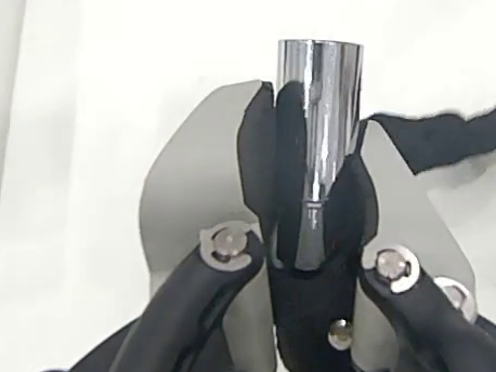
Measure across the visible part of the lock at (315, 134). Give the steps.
True size ≈ 5.3 cm
Endpoints: (308, 271), (321, 41)
Apparent size = sqrt((321 - 308)^2 + (271 - 41)^2) = 230 px
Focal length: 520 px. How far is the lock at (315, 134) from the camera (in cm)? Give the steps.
Depth = focal length * true size / apparent size = 520 * 5.3 / 230 = 12.0 cm
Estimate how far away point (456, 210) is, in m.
0.211
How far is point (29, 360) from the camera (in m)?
0.193
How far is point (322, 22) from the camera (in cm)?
26.2
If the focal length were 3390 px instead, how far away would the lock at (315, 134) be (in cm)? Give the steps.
Depth = focal length * true size / apparent size = 3390 * 5.3 / 230 = 78.1 cm
